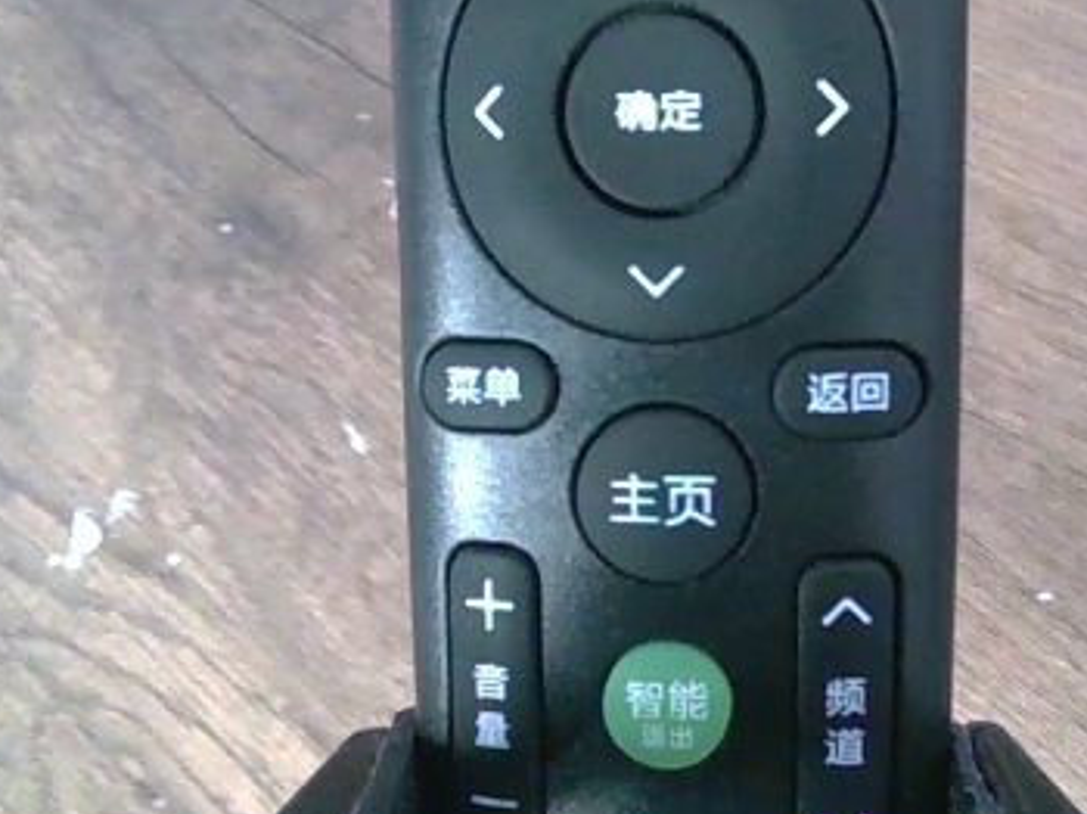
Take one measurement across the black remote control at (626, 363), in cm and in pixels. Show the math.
Physical span ≈ 3.7 cm
Endpoints: (408, 363), (958, 363)
Apparent span = 958 - 408 = 550 px
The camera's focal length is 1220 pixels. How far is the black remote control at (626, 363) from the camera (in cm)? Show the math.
Depth = focal length * physical span / apparent span = 1220 * 3.7 / 550 = 8.2 cm
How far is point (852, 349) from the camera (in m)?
0.079
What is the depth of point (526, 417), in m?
0.080
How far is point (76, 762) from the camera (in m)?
0.297
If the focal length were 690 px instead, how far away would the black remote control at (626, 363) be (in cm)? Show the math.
Depth = focal length * physical span / apparent span = 690 * 3.7 / 550 = 4.6 cm
